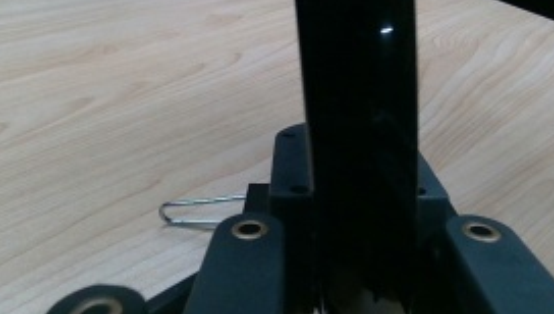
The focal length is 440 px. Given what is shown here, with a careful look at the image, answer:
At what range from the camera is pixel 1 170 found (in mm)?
231

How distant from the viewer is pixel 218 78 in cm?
31.8

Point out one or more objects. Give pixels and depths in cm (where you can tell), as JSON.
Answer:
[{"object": "small wire clip", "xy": [200, 211]}, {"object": "tray", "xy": [353, 86], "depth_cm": 6.0}]

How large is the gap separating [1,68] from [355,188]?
0.321 m

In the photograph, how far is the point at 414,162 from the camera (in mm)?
64

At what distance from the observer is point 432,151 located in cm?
26.9

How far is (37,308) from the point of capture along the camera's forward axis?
6.93 inches

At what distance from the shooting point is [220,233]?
0.075 m

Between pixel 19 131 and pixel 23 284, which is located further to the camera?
pixel 19 131

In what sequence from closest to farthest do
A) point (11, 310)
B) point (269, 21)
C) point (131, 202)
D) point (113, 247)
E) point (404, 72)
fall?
point (404, 72), point (11, 310), point (113, 247), point (131, 202), point (269, 21)

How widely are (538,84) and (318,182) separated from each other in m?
0.355

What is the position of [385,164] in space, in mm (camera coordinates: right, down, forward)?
(16, 1, 63)

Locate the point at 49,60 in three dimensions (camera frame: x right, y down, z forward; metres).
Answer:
(-0.162, -0.070, 0.320)

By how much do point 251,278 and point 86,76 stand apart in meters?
0.283

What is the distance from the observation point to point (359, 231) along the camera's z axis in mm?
67

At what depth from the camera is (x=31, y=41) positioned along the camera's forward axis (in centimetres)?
33.9

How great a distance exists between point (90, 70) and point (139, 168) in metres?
0.114

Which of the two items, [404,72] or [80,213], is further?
[80,213]
